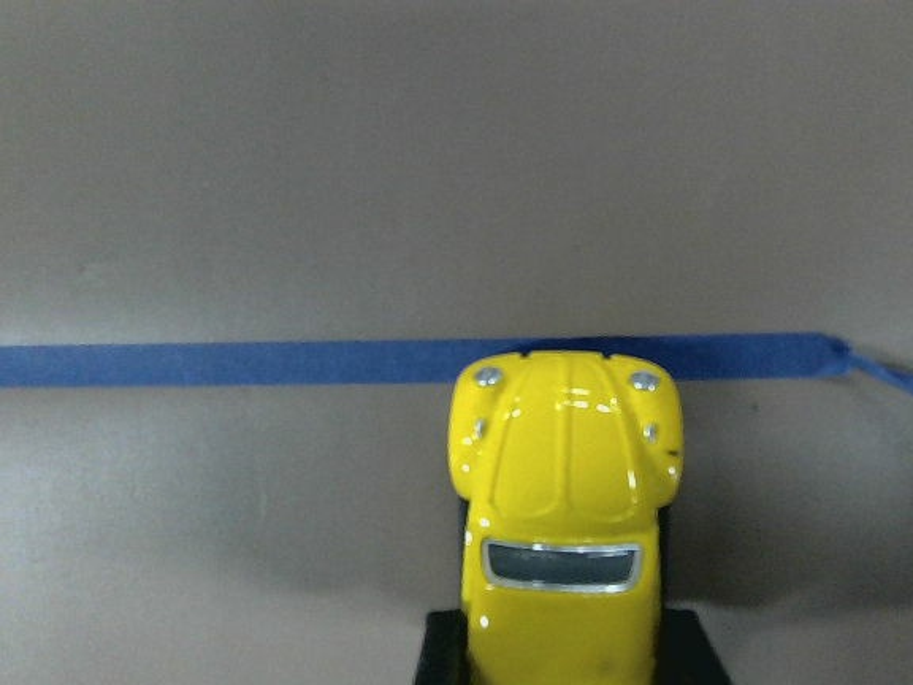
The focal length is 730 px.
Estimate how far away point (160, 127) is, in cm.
17.0
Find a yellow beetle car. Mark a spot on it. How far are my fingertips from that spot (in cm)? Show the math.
Where the fingertips would meet: at (568, 646), depth ≈ 16.0 cm
Yellow beetle car: at (565, 440), depth ≈ 14.3 cm
Ahead = object depth - fingertip depth = 14.3 - 16.0 = -1.7 cm
Right of the fingertips ≈ -0.2 cm
Down from the fingertips ≈ -4.7 cm
Straight-line distance = sqrt(ahead^2 + right^2 + down^2) = sqrt((-1.7)^2 + (-0.2)^2 + (-4.7)^2) = 5.0 cm
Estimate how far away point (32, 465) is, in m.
0.18
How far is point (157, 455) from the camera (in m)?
0.18
